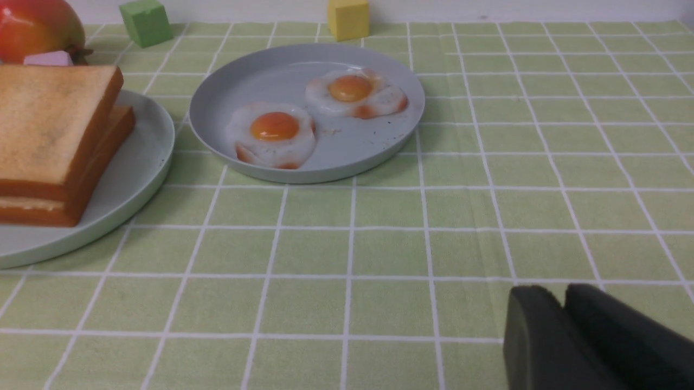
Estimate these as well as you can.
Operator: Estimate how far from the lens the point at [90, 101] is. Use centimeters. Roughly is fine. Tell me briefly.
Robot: The camera is separated from the point at [90, 101] by 34 cm.
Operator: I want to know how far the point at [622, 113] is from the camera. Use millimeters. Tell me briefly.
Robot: From the viewpoint of this photo, the point at [622, 113] is 402 mm away.
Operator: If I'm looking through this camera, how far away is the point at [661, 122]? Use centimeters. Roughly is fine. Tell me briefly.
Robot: The z-distance from the camera to the point at [661, 122] is 39 cm.
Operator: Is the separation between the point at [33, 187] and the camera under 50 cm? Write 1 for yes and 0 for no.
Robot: 1
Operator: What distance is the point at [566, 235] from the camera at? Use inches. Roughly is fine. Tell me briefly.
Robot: The z-distance from the camera to the point at [566, 235] is 12 in.
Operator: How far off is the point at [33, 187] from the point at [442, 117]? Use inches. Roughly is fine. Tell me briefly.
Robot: The 3D distance between the point at [442, 117] and the point at [33, 187] comes to 11 in.
